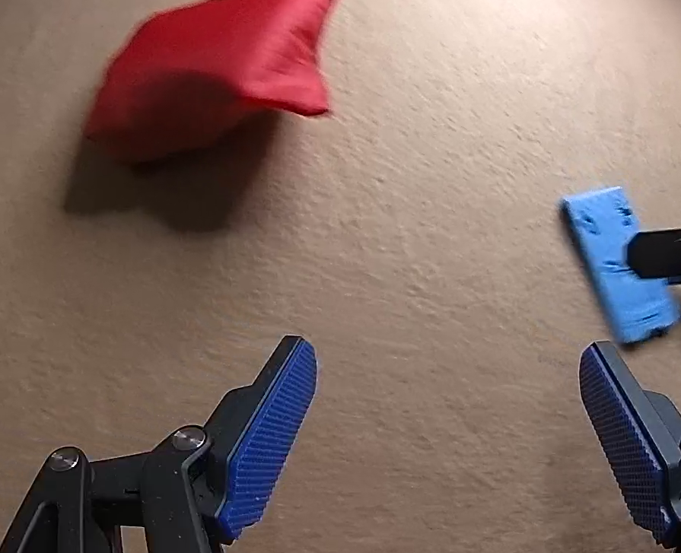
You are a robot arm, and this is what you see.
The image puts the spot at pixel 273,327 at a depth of 186 millimeters.
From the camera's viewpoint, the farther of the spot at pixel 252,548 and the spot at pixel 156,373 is the spot at pixel 156,373.
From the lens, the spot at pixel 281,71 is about 179 millimeters away.
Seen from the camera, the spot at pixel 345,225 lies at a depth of 203 millimeters.
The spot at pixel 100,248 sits 196 millimeters from the camera.
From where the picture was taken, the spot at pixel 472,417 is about 173 millimeters away.
